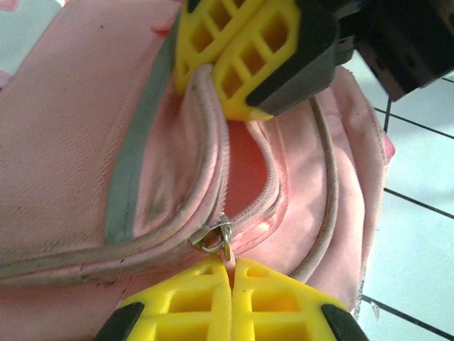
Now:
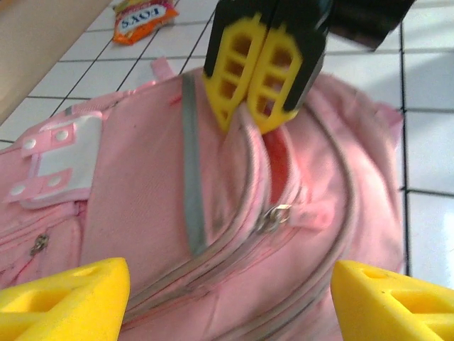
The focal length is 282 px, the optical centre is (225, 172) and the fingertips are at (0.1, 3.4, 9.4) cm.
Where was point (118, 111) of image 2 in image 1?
[86, 2]
